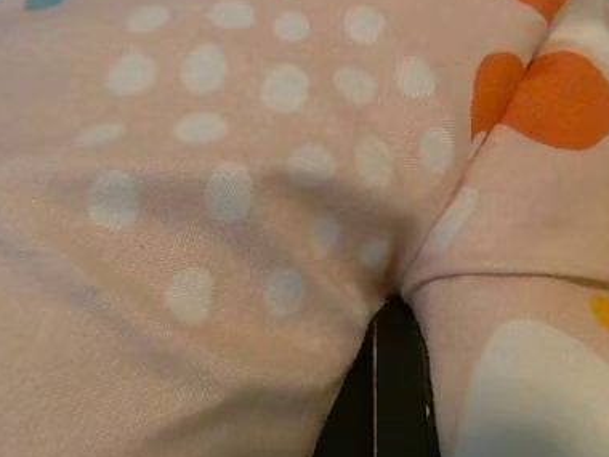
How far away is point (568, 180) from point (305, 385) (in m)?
0.049

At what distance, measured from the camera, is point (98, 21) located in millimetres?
103

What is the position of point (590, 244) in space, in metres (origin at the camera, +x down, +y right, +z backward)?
(0.002, 0.040, -0.086)

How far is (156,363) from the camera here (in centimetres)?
7.3

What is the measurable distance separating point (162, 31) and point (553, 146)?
61 millimetres

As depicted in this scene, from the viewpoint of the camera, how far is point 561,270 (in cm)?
8.2

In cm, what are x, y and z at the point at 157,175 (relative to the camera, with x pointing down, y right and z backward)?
(-0.6, -1.7, -7.9)

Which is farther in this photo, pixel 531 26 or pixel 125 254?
pixel 531 26

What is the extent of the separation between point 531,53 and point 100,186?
0.074 m

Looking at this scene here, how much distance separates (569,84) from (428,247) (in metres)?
0.040

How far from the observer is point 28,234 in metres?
0.077

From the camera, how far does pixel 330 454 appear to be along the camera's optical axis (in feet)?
0.239

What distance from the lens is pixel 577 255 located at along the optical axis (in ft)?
0.276

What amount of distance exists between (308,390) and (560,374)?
30 mm

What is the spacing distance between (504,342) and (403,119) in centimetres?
3.7

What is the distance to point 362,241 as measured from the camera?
0.289 ft

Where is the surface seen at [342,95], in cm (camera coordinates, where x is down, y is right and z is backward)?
(-1.9, 0.6, -9.4)

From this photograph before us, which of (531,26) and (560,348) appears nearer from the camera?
(560,348)

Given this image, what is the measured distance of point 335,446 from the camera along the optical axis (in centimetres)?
7.4

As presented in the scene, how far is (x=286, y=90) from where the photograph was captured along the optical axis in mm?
93

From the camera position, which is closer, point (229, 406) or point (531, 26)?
point (229, 406)
